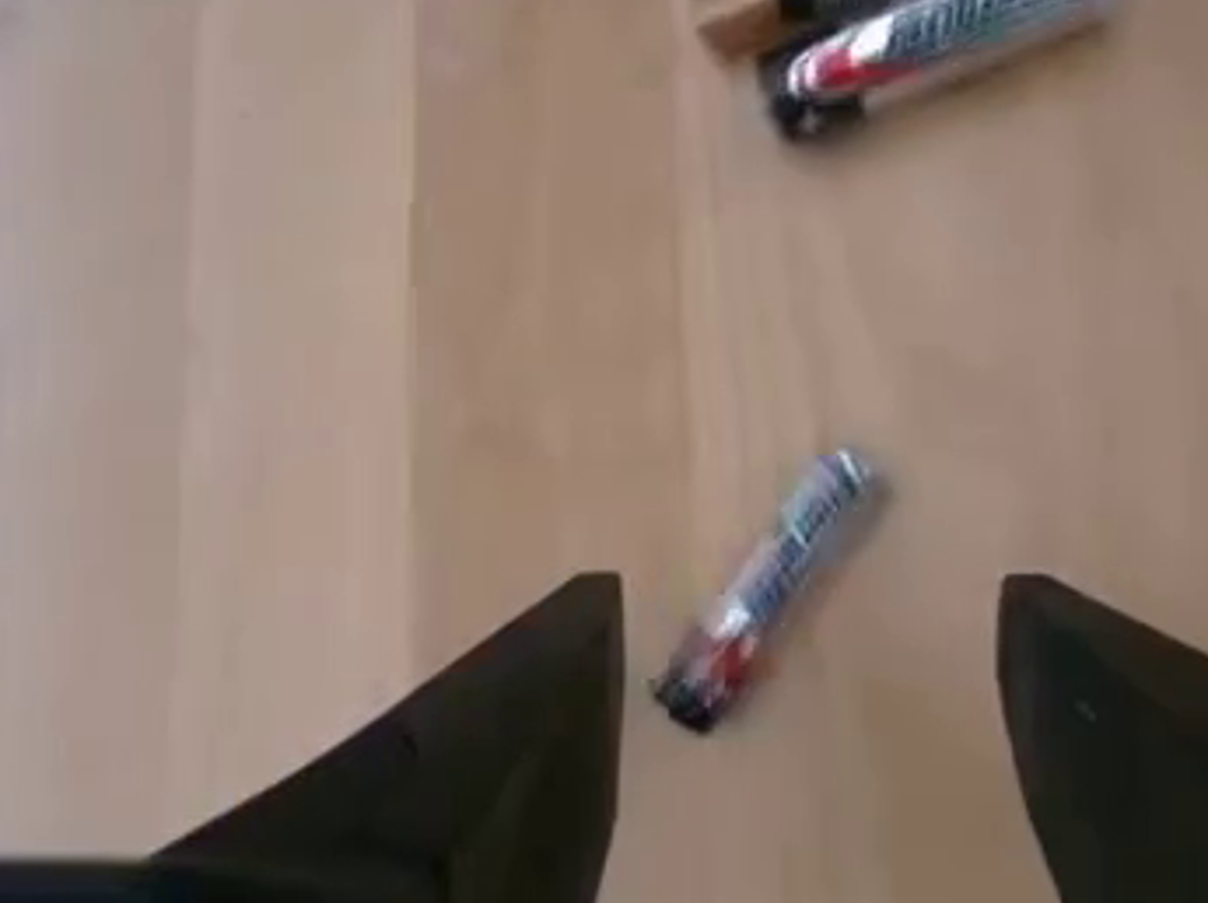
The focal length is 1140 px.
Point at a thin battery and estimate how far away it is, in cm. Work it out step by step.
Pixel: (772, 586)
Endpoints: (672, 719), (865, 461)
Apparent span = sqrt((865 - 672)**2 + (719 - 461)**2) = 322 px
Real span ~ 4.4 cm
Depth = focal length * real span / apparent span = 1140 * 4.4 / 322 = 15.6 cm
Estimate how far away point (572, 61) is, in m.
0.183
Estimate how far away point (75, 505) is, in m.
0.199
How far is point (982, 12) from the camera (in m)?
0.154
